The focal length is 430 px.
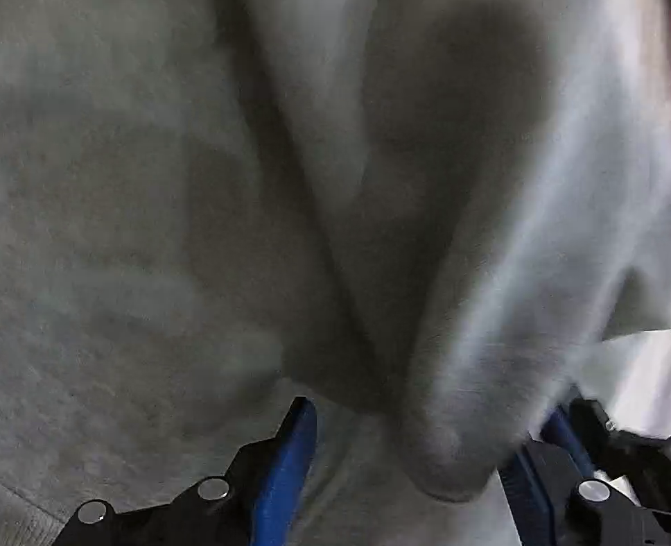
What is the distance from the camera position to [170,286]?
13.0cm

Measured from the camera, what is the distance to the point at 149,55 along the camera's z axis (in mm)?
114

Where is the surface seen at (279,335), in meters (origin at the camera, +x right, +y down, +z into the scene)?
(-0.020, 0.022, 0.150)

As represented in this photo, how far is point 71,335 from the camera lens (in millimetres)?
113

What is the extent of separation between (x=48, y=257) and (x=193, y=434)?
0.253 ft

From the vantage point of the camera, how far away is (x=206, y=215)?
0.438ft

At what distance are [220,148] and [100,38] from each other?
58mm

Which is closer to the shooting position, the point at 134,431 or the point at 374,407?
the point at 134,431

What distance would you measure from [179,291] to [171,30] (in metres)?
0.086

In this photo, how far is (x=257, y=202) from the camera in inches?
5.58

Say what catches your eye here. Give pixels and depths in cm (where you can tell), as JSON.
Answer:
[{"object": "grey sweatshirt", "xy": [139, 187], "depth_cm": 12.1}, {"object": "white bed sheet", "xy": [631, 368]}]

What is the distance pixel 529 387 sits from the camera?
0.334 feet

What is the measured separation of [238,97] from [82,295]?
0.080 meters

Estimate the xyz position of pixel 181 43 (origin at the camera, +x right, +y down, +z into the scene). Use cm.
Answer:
(-5.3, -7.4, 11.8)

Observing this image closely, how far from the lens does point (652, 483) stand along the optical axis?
103 mm

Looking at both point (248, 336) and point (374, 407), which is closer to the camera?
point (248, 336)

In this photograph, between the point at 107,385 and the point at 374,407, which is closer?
the point at 107,385

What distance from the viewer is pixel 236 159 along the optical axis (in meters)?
0.136
